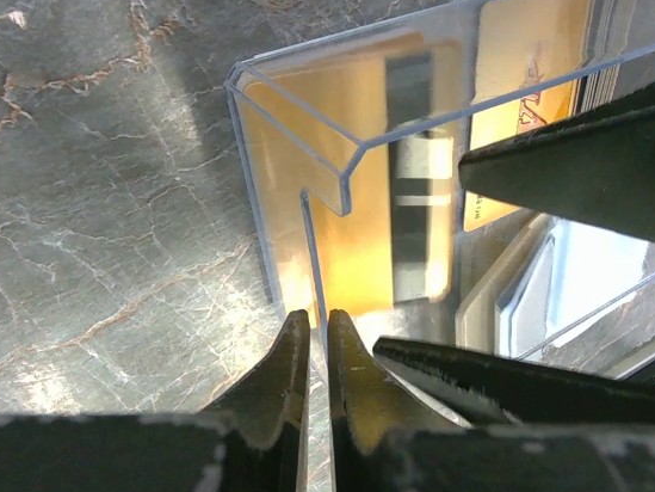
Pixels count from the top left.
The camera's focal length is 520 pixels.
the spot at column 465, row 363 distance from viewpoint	11 cm
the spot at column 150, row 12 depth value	12 cm
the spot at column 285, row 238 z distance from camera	17 cm
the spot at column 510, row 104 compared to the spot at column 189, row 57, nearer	the spot at column 189, row 57
